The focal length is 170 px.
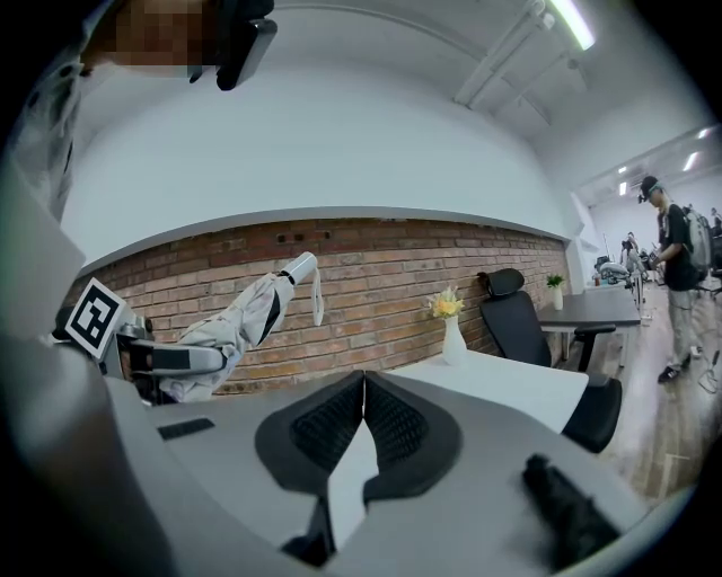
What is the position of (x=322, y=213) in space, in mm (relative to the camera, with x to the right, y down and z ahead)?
(-161, -292, 623)

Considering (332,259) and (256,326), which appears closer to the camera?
(256,326)

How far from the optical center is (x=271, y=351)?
601 mm

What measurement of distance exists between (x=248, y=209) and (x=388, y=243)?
593mm

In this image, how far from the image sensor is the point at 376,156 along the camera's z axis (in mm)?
663

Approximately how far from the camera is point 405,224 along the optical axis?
2.667ft

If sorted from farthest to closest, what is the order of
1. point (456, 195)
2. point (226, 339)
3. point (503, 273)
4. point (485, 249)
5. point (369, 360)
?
1. point (485, 249)
2. point (503, 273)
3. point (456, 195)
4. point (369, 360)
5. point (226, 339)

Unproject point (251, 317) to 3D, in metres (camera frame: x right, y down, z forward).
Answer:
(-0.128, 0.033, 0.172)

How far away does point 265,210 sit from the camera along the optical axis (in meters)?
0.523

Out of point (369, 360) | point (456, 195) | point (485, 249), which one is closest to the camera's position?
point (369, 360)

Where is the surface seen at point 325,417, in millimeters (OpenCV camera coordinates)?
(-18, 60, 67)

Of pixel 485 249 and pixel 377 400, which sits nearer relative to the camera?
pixel 377 400

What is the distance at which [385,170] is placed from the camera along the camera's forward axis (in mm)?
662

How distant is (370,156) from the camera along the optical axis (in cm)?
65.5

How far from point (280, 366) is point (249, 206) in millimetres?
613

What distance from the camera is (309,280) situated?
67.2 centimetres

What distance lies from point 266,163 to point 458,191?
0.918 meters

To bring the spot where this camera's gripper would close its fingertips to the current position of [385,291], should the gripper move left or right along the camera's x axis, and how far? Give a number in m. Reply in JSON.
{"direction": "right", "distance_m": 0.102}

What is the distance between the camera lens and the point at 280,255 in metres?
0.653

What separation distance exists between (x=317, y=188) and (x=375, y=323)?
58.8 centimetres

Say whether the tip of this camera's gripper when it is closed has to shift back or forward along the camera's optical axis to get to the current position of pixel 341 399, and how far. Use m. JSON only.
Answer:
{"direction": "back", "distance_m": 0.028}

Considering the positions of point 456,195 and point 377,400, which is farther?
point 456,195

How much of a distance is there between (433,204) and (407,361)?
2.389ft

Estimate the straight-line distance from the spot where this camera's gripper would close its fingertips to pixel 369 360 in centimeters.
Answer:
63.9

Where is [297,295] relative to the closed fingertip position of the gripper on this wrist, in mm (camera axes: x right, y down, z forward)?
(-256, -24, 546)

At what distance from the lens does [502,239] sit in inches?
40.57

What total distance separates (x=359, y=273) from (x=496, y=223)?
97.3 cm
